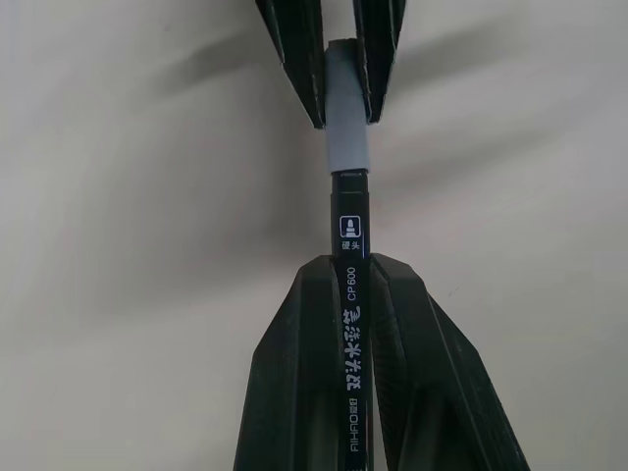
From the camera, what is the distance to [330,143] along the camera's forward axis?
0.096 m

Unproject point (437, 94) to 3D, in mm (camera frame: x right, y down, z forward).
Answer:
(39, -45, 122)

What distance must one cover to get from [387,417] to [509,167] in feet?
0.266

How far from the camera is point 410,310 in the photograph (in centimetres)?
6.9

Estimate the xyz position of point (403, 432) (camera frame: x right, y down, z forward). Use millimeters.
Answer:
(15, 33, 64)

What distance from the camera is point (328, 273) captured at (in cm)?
8.1

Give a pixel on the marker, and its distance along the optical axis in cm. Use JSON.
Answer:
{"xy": [352, 325], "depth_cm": 8.8}

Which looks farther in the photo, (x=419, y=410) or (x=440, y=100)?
(x=440, y=100)

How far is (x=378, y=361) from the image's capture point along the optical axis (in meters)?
0.078

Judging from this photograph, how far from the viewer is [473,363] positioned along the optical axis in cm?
6.3

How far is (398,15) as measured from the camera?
0.269ft

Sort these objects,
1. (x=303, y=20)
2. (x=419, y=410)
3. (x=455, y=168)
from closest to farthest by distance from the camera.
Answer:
(x=419, y=410) → (x=303, y=20) → (x=455, y=168)

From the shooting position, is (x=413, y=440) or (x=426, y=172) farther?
(x=426, y=172)

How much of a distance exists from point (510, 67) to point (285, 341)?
0.353 ft

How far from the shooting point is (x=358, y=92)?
0.096m

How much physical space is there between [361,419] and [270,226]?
68 millimetres

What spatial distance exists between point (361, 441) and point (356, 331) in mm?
24

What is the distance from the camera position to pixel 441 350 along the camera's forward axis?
0.206 feet
